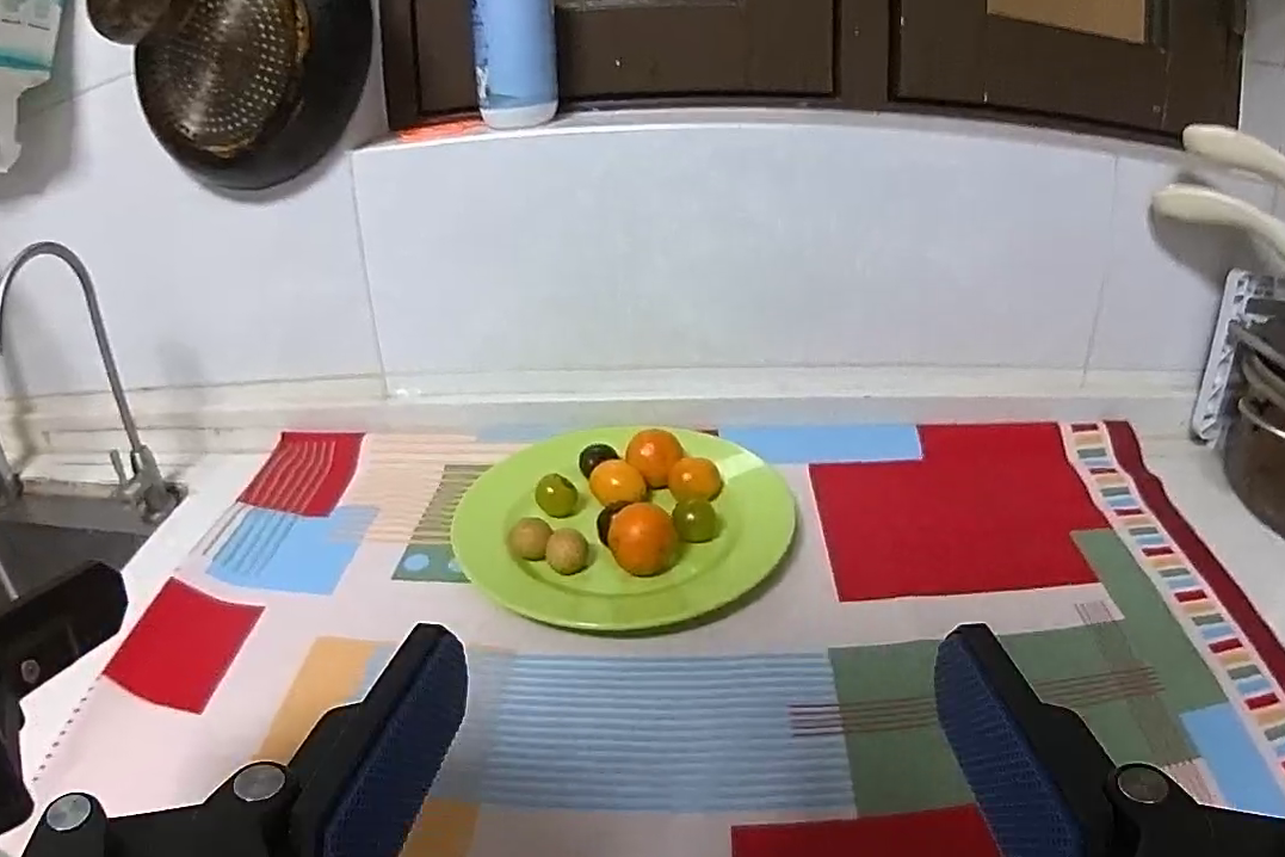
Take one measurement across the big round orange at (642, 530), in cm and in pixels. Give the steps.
Actual span: about 4.2 cm
Edges: (642, 503), (642, 575)
Span in the image = 575 - 503 = 72 px
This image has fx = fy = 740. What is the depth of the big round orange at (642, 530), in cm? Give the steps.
Depth = focal length * actual span / span in the image = 740 * 4.2 / 72 = 43.2 cm
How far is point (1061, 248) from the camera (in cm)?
51.5
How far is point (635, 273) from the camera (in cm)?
52.9
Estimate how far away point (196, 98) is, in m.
0.407
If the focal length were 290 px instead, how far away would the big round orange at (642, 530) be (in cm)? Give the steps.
Depth = focal length * actual span / span in the image = 290 * 4.2 / 72 = 16.9 cm
